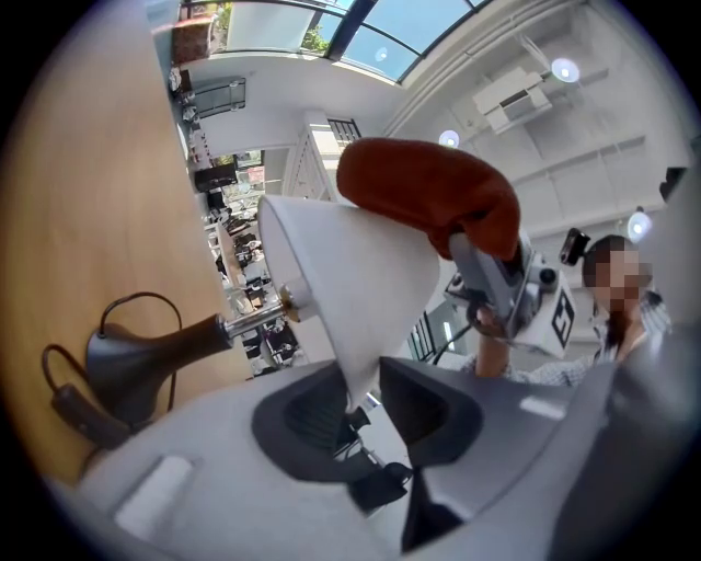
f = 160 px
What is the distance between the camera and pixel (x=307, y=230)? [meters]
roughly 0.095 meters

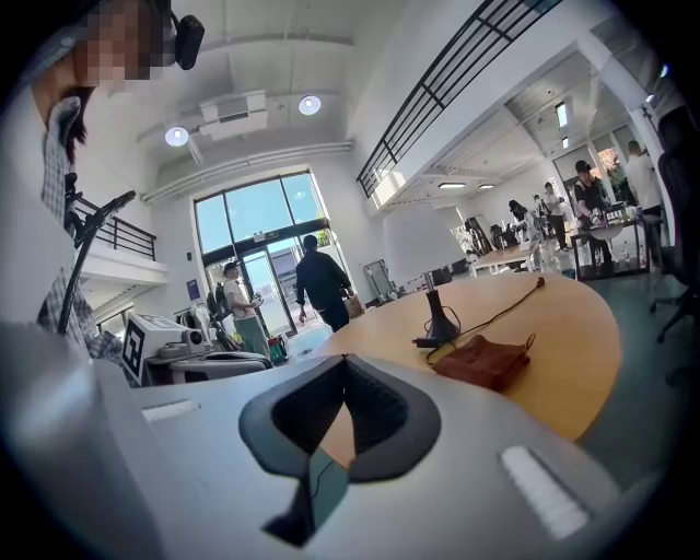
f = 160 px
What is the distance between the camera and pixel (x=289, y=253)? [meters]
roughly 3.982 meters

